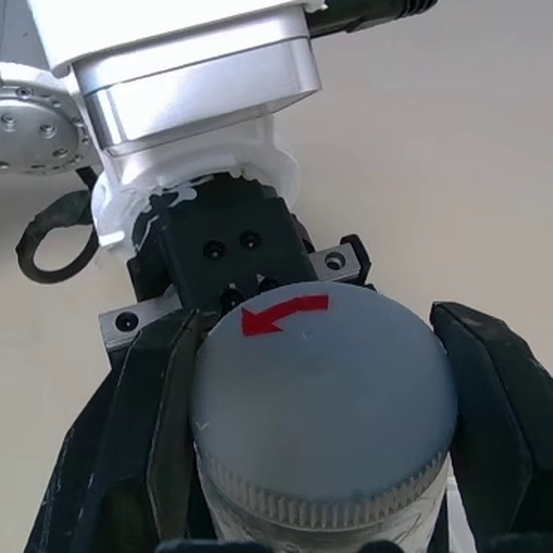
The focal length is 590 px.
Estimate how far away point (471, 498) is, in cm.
9.7
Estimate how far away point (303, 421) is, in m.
0.098
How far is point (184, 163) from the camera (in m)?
0.161
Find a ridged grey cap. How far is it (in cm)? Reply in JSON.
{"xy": [324, 404], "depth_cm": 10.0}
